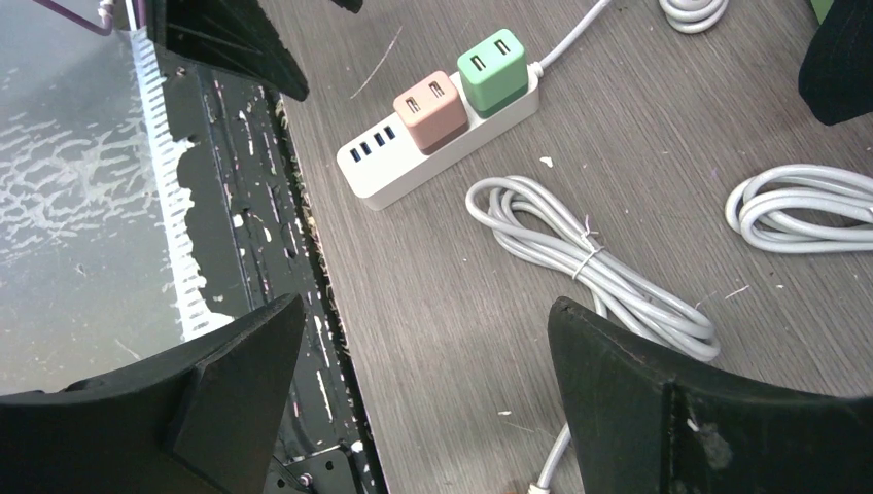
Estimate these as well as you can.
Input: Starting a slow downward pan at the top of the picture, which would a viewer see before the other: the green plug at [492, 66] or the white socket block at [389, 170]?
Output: The green plug
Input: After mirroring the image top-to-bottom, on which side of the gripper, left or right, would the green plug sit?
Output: Right
